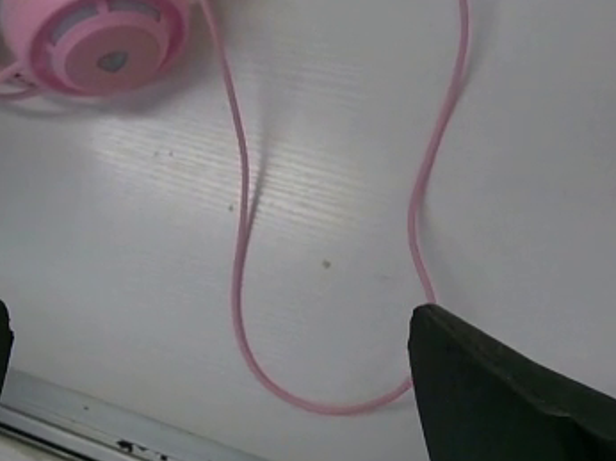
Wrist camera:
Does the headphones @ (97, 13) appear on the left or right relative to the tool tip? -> left
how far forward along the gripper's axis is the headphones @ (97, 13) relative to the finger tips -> roughly 23.2 centimeters
